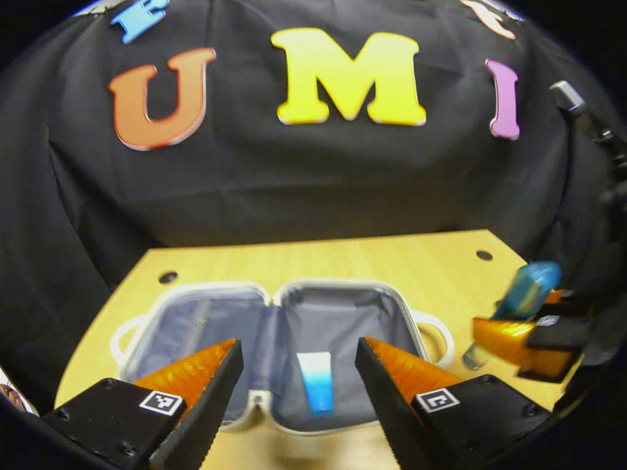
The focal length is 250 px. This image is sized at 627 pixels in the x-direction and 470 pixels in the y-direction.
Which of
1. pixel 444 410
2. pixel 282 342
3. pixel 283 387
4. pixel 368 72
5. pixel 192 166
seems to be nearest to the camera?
pixel 444 410

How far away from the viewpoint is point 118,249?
2.058 feet

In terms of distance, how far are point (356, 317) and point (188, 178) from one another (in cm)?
51.8

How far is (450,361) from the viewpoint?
28.9cm

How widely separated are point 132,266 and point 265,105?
0.716 meters

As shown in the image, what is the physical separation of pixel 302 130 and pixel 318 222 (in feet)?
0.849

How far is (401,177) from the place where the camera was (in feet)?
1.806

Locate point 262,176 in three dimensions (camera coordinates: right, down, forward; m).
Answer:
(-0.116, -0.154, 0.541)

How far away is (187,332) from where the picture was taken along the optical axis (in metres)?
0.306

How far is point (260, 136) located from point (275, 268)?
1.114 feet

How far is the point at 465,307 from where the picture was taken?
0.395m

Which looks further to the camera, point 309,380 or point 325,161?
point 325,161

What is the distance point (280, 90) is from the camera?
0.434 metres

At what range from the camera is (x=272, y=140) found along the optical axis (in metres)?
0.497

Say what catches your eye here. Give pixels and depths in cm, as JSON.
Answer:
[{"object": "tube", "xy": [316, 381], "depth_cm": 27.3}, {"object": "open suitcase", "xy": [350, 307], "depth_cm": 41.8}]

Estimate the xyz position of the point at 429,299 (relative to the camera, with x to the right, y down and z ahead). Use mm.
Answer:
(230, 143, 428)

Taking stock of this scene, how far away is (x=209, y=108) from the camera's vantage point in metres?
0.446

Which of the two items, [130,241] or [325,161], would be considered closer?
[325,161]
